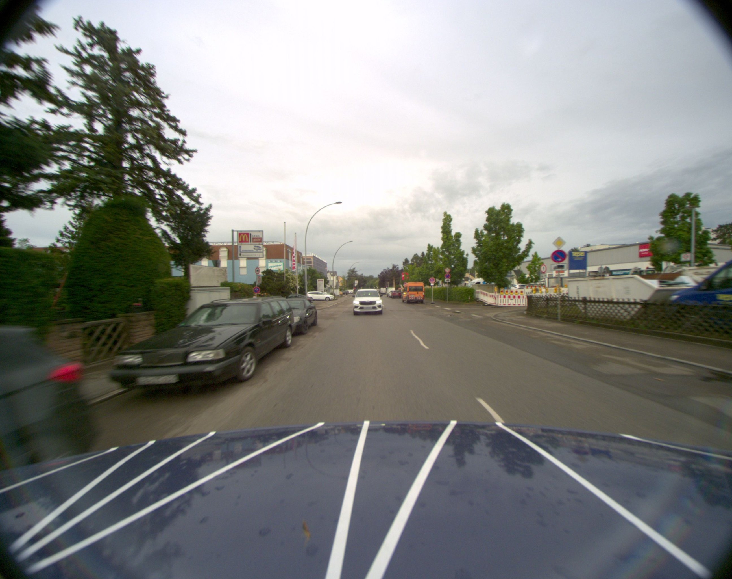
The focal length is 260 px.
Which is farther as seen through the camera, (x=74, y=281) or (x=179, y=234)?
(x=179, y=234)

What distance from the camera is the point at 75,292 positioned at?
6403 mm

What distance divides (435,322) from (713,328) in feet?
27.6

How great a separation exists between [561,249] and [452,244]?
60.5ft

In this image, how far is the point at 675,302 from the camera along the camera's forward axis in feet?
26.2

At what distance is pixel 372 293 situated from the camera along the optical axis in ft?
62.5

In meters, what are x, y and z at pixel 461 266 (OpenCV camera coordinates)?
(11.47, -3.11, 31.36)

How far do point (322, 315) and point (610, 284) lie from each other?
14763 mm

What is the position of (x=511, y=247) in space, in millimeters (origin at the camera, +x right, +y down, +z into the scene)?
(12640, -3907, 22510)

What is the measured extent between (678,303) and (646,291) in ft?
3.78

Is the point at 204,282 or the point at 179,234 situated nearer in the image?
the point at 204,282

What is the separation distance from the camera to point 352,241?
43.9m

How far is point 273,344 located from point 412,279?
4891cm

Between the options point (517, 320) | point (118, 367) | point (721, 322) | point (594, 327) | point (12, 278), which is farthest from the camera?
point (517, 320)

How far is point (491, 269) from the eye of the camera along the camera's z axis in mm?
26456

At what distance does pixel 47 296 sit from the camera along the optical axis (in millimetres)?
4654

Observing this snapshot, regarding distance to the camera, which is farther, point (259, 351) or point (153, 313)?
point (153, 313)

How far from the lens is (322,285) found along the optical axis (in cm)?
4326

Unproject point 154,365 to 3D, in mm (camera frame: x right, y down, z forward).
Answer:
(-2955, 1010, 3561)

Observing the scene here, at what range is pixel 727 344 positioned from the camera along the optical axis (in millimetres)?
6386

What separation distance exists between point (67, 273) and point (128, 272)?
1188 millimetres

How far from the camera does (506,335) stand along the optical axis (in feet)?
30.6

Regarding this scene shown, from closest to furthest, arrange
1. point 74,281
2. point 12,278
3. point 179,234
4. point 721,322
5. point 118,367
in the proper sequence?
point 118,367
point 12,278
point 74,281
point 721,322
point 179,234
